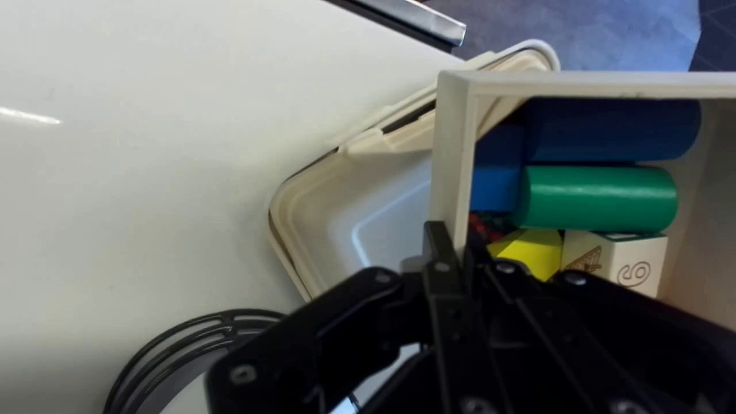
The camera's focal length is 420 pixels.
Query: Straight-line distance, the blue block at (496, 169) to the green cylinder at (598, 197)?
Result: Roughly 0.04 m
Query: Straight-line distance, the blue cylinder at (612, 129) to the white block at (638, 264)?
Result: Roughly 0.06 m
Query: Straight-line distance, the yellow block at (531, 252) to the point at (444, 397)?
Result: Roughly 0.15 m
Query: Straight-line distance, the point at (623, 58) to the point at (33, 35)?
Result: Roughly 1.71 m
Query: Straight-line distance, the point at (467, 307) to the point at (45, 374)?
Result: Roughly 0.28 m
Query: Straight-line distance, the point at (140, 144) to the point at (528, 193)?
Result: Roughly 0.21 m
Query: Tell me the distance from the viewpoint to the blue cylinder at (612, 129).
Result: Roughly 0.18 m
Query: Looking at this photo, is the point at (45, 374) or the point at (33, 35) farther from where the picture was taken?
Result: The point at (45, 374)
